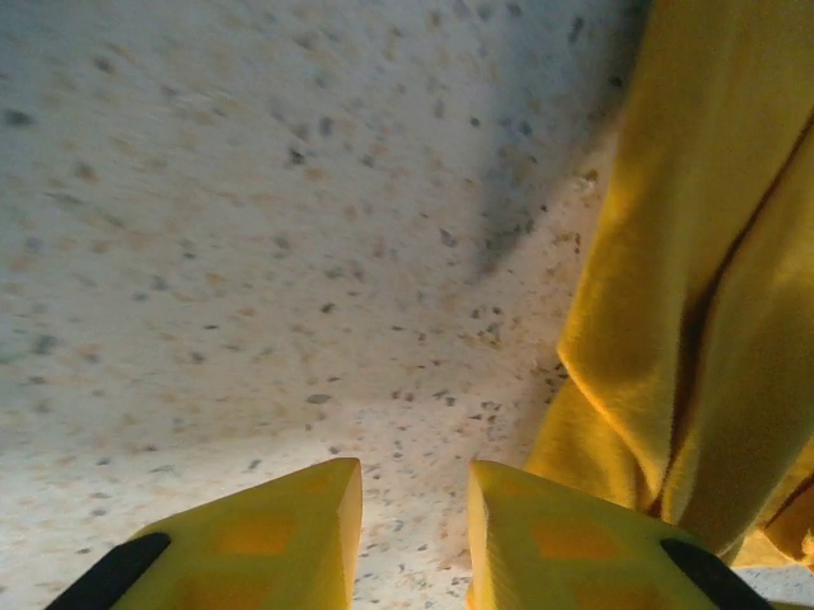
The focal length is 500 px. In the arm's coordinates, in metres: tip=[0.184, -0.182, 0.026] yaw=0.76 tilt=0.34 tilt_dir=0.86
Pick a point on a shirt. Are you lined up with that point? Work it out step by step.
Shirt: pixel (714, 278)
Where the gripper would land: (388, 430)
Gap right in the picture ≈ 0.075 m
Gap up in the picture ≈ 0.028 m
Picture right, in the arm's axes = (cos(yaw), sin(yaw)) = (cos(0.76), sin(0.76)) = (0.725, 0.689)
Picture up, in the arm's axes = (-sin(yaw), cos(yaw)) = (-0.689, 0.725)
Move = gap right × picture right + gap up × picture up = 0.075 × (0.725, 0.689) + 0.028 × (-0.689, 0.725) = (0.035, 0.072) m
Goal = tip + move = (0.184, -0.182) + (0.035, 0.072) = (0.219, -0.110) m
Distance to move = √(0.035² + 0.072²) = 0.080 m
Lined up (within 0.02 m)? 0.080 ≥ 0.02, so no
